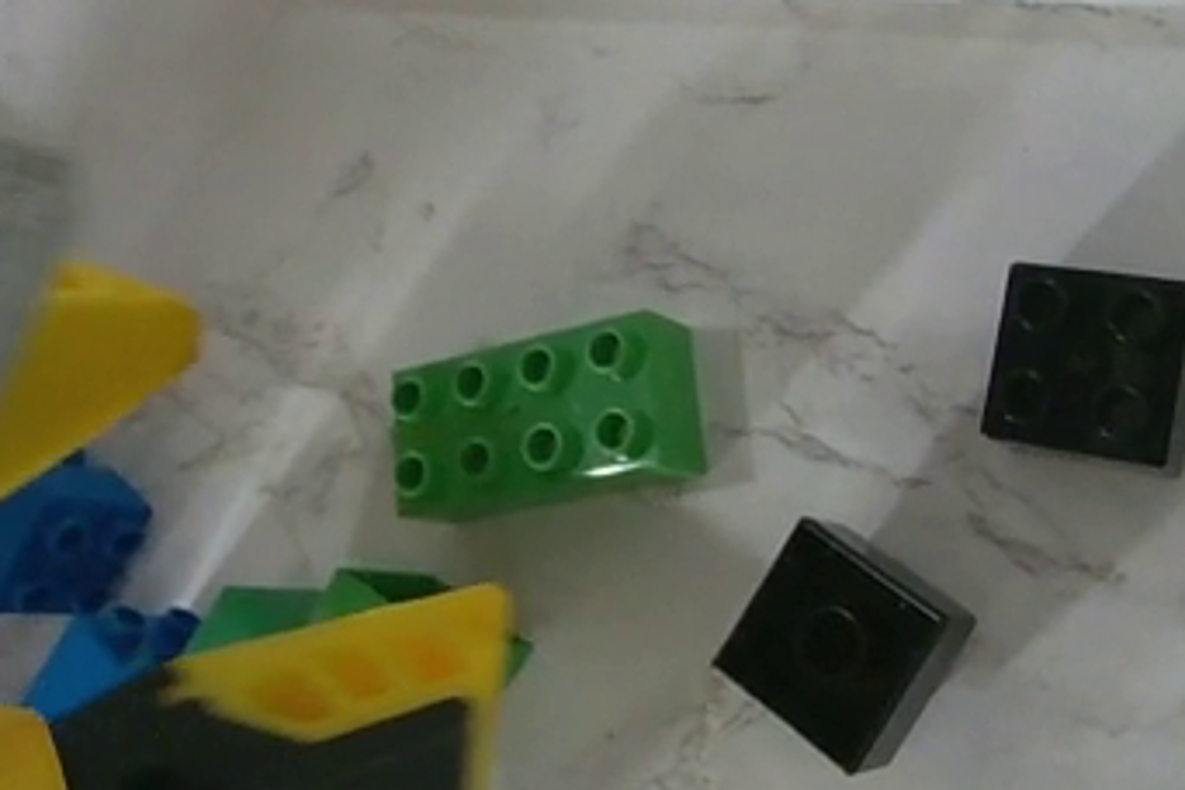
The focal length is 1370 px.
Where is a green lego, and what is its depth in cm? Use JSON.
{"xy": [583, 410], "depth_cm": 26.8}
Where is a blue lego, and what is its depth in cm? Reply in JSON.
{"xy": [109, 649], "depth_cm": 29.3}
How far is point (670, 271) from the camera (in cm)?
29.2
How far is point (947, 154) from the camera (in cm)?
27.0
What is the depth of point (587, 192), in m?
0.305
